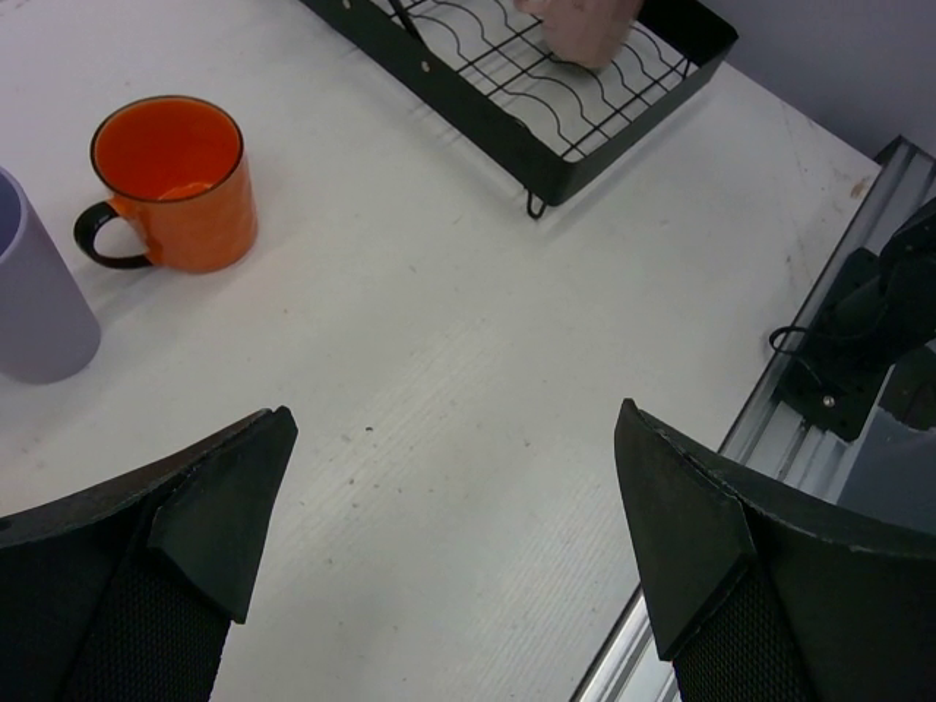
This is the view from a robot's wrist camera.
Should the TCP slide left or right to align with the orange mug seen at [167, 154]? Tell me briefly.
Horizontally, the orange mug seen at [167, 154] is offset from the gripper to the left.
If the gripper moves 20 centimeters in the direction it points, is it still short of the orange mug seen at [167, 154], or not? True or false?
true
